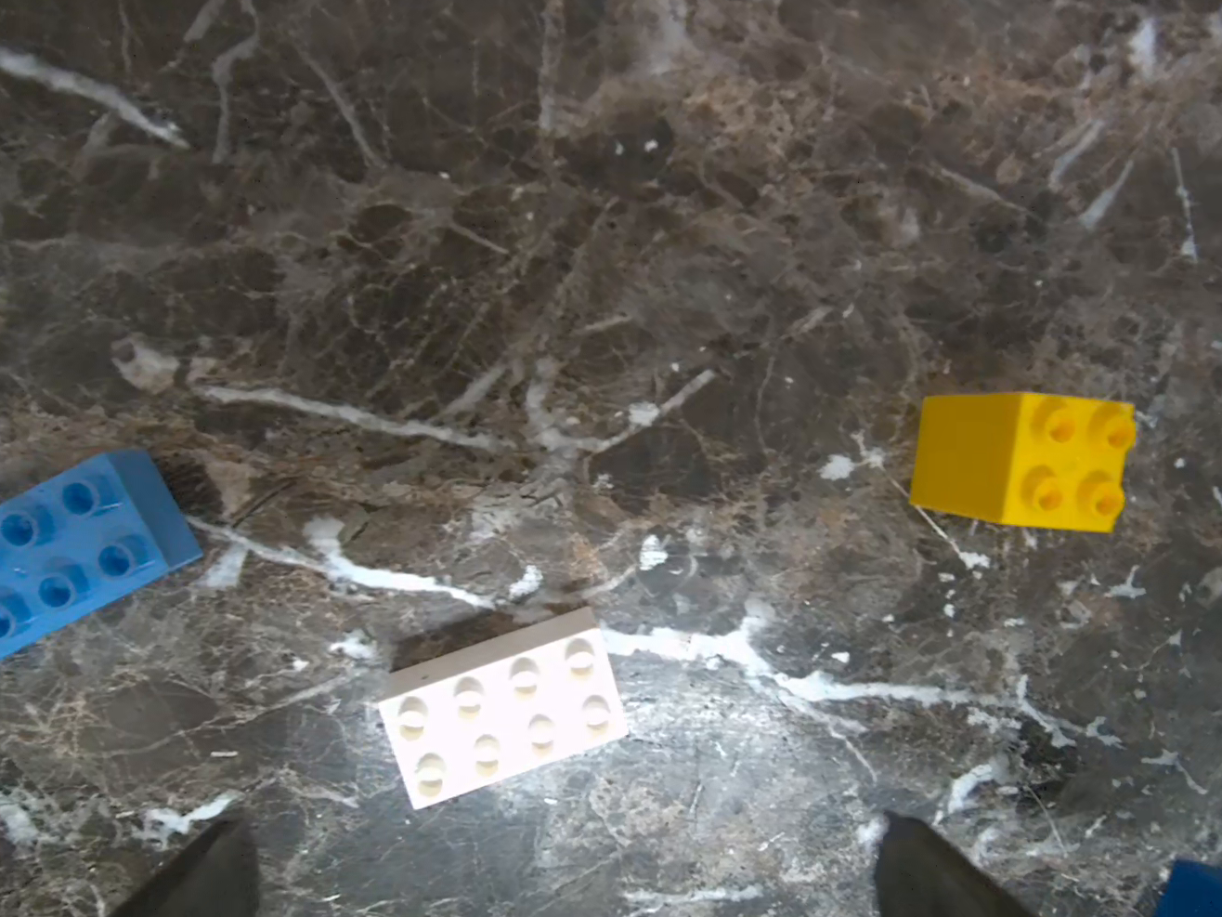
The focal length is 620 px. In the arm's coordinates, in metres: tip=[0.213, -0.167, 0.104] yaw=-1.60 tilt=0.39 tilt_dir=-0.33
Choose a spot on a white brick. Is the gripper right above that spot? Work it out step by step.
White brick: pixel (502, 703)
Spot straight below the gripper: (531, 671)
Error right in the image ~ -0.008 m
Error up in the image ~ -0.008 m
Image right, in the arm's axes = (cos(yaw), sin(yaw)) = (cos(-1.60), sin(-1.60)) = (-0.029, -1.000)
Image up, in the arm's axes = (-sin(yaw), cos(yaw)) = (1.000, -0.029)
Move = error right * image right + error up * image up = -0.008 * (-0.029, -1.000) + (-0.008) * (1.000, -0.029) = (-0.008, 0.008) m
New position = tip + move = (0.213, -0.167) + (-0.008, 0.008) = (0.205, -0.159) m
Length of the move = sqrt((-0.008)**2 + 0.008**2) = 0.011 m
Lined up (within 0.02 m)? 0.011 < 0.02, so yes
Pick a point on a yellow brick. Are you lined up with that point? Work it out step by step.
Yellow brick: pixel (1024, 459)
Spot straight below the gripper: (531, 671)
Error right in the image ~ 0.123 m
Error up in the image ~ 0.055 m
Image right, in the arm's axes = (cos(yaw), sin(yaw)) = (cos(-1.60), sin(-1.60)) = (-0.029, -1.000)
Image up, in the arm's axes = (-sin(yaw), cos(yaw)) = (1.000, -0.029)
Move = error right * image right + error up * image up = 0.123 * (-0.029, -1.000) + 0.055 * (1.000, -0.029) = (0.051, -0.125) m
New position = tip + move = (0.213, -0.167) + (0.051, -0.125) = (0.264, -0.292) m
Length of the move = sqrt(0.051**2 + (-0.125)**2) = 0.135 m
Lined up (within 0.02 m)? 0.135 >= 0.02, so no
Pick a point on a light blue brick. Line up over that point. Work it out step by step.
Light blue brick: pixel (32, 565)
Spot straight below the gripper: (531, 671)
Error right in the image ~ -0.125 m
Error up in the image ~ 0.031 m
Image right, in the arm's axes = (cos(yaw), sin(yaw)) = (cos(-1.60), sin(-1.60)) = (-0.029, -1.000)
Image up, in the arm's axes = (-sin(yaw), cos(yaw)) = (1.000, -0.029)
Move = error right * image right + error up * image up = -0.125 * (-0.029, -1.000) + 0.031 * (1.000, -0.029) = (0.035, 0.124) m
New position = tip + move = (0.213, -0.167) + (0.035, 0.124) = (0.248, -0.043) m
Length of the move = sqrt(0.035**2 + 0.124**2) = 0.129 m
Already lined up (within 0.02 m)? 0.129 >= 0.02, so no
